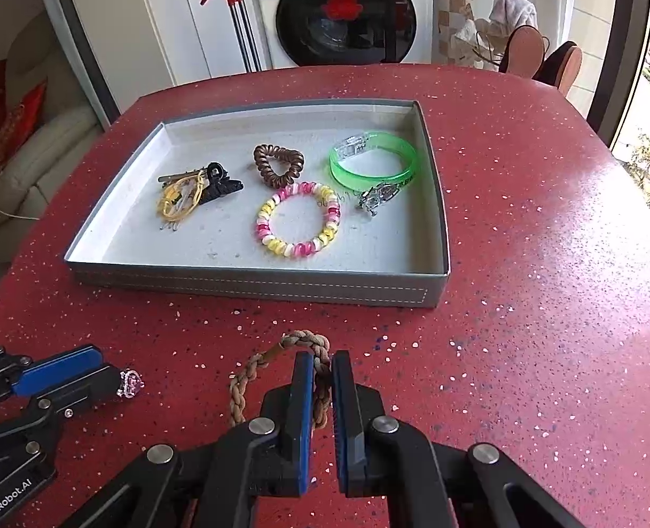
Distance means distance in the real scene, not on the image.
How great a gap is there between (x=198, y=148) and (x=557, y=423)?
1.332 feet

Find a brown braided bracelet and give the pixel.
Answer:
(269, 369)

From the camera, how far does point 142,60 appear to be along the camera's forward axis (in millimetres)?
780

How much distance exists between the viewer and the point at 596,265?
0.20m

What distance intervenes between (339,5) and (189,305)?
1.13 meters

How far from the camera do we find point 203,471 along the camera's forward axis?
6.4cm

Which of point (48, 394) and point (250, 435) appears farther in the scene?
point (48, 394)

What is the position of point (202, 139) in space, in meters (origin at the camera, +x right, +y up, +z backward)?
(-0.141, 0.146, -0.344)

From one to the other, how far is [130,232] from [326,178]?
0.19 metres

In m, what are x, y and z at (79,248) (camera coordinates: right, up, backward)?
(-0.212, 0.016, -0.227)

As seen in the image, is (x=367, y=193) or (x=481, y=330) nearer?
(x=481, y=330)

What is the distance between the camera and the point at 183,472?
2.46 inches

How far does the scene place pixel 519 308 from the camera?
0.619ft

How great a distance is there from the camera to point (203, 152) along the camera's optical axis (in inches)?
12.87

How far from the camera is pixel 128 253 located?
9.90 inches

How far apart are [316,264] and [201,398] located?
0.11m

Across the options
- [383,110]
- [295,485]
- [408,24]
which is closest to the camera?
[295,485]

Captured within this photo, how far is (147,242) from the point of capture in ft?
0.84
